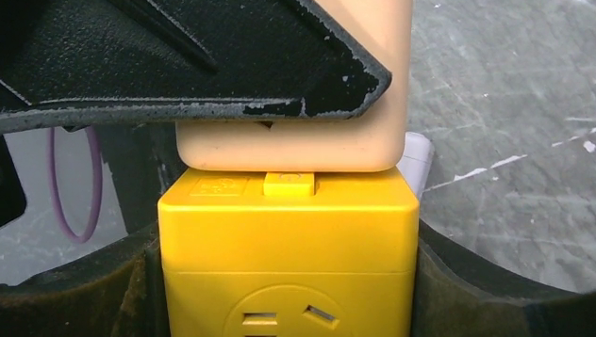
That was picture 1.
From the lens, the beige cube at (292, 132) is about 0.09 m away.
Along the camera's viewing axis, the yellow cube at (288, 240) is 0.09 m out.
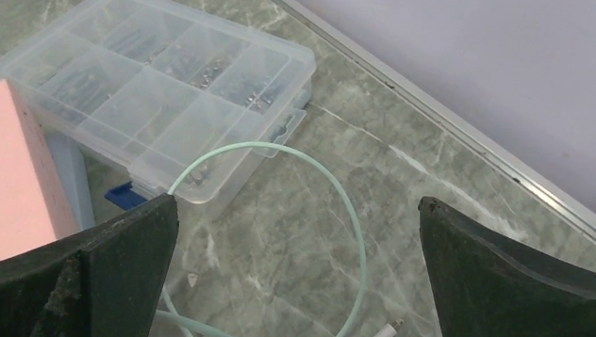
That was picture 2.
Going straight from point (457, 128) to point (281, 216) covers 0.15 m.
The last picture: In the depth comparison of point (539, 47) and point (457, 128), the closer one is point (539, 47).
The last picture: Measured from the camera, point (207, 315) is 0.23 m away.
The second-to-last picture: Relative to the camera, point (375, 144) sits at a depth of 0.09 m.
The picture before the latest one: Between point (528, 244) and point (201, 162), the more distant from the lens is point (528, 244).
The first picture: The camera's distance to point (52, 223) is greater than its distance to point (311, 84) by 0.36 m.
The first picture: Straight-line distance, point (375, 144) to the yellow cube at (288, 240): 0.03 m.
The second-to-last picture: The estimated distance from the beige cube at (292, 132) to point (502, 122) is 0.23 m.
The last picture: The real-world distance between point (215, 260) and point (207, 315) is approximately 0.03 m.
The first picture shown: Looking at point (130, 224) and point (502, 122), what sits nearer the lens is point (502, 122).
